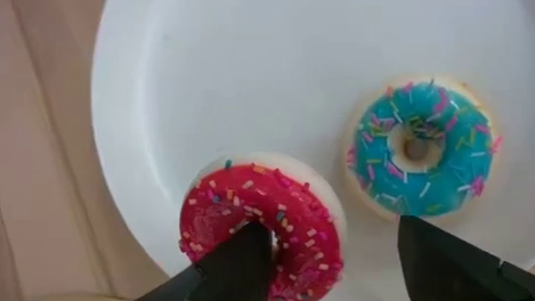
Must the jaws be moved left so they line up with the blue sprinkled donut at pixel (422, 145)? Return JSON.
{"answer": false}

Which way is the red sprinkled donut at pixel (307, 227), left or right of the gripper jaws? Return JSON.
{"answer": "left"}

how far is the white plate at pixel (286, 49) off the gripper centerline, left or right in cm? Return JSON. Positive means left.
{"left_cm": 1.9}

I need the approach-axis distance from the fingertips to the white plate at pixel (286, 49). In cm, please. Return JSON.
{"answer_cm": 6.7}

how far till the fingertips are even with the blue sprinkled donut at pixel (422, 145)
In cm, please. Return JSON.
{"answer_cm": 1.9}

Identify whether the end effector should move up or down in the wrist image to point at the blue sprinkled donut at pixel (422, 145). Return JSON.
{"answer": "up"}

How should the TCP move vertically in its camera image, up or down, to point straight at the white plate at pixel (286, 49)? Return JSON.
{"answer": "up"}

